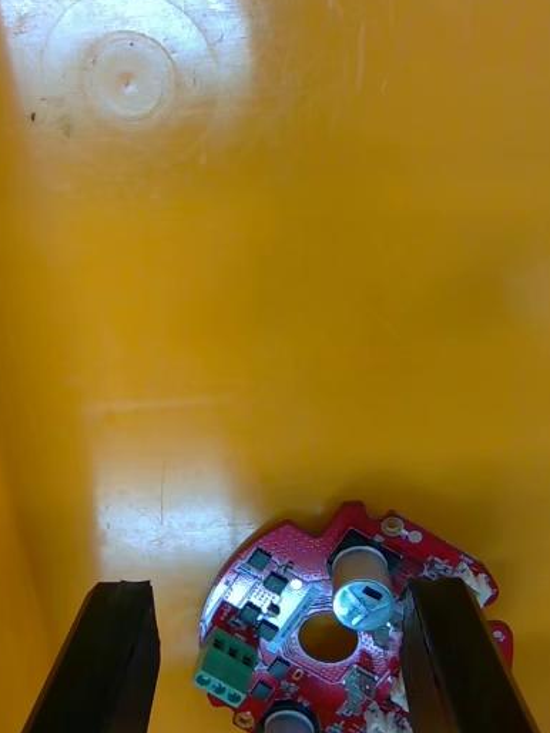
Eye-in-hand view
### Which of these is closer to the viewer: the surface at (52,375) or the surface at (540,77)?
The surface at (540,77).

### Compute the depth of the surface at (402,59) in camera coordinates.
0.118 meters.

### what's the real distance the surface at (242,357) to the surface at (540,77)
0.095 meters.

### Can you tell if the surface at (435,297) is closer to the camera than the surface at (30,629)?
Yes.

### please estimate depth for the surface at (428,467)
0.156 meters.

### Given 0.2 meters, is the surface at (242,357) nearer the camera than that?
Yes.

### Between the surface at (428,467) and the surface at (52,375), how far is it?
0.103 meters.

